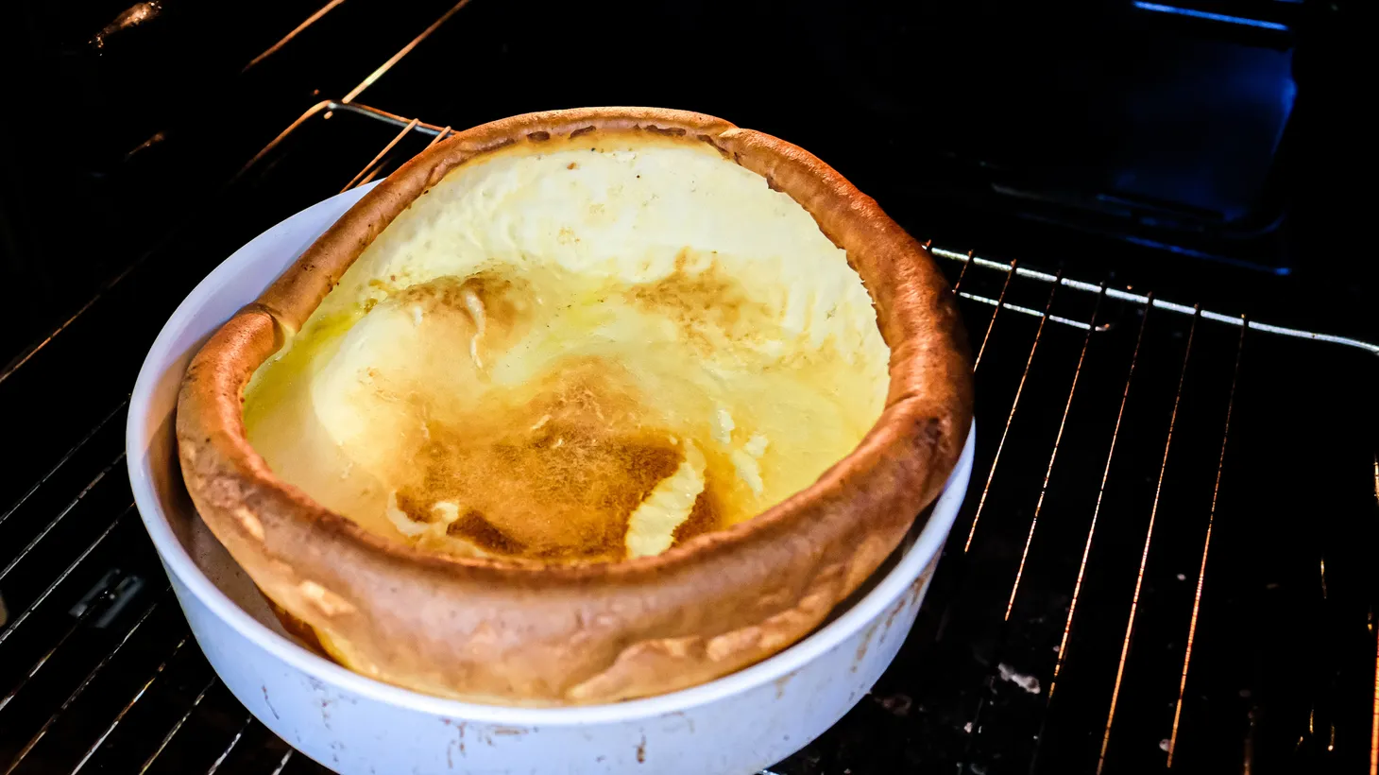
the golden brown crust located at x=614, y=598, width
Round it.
About 21 centimeters.

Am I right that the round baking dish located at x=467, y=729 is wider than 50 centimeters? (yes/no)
No.

